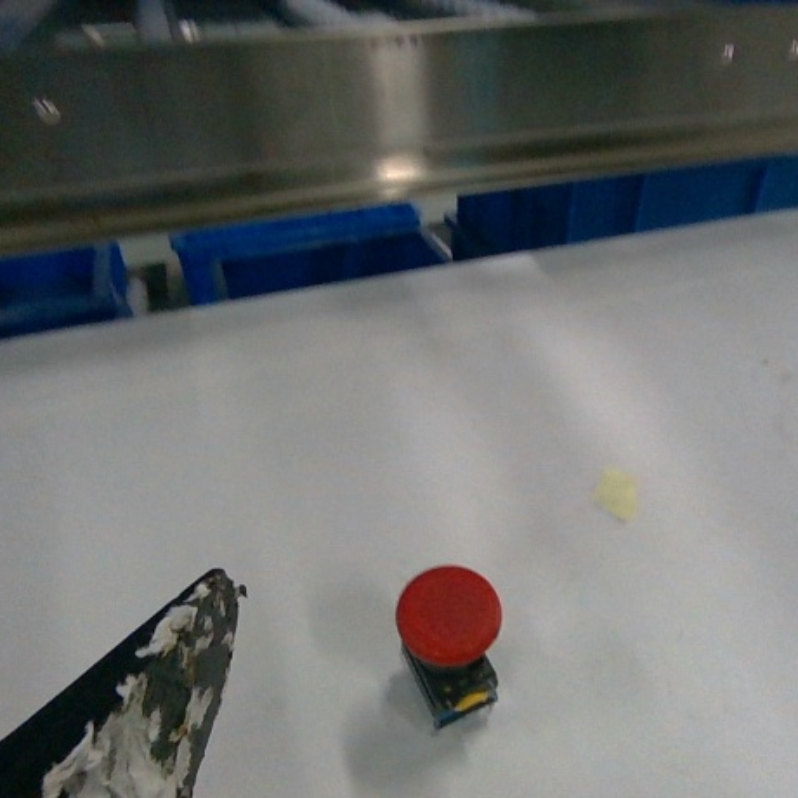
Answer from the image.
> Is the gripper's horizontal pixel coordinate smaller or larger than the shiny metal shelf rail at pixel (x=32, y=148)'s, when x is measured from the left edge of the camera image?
Larger.
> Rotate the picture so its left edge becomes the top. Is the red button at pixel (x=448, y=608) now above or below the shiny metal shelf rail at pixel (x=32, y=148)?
Below.
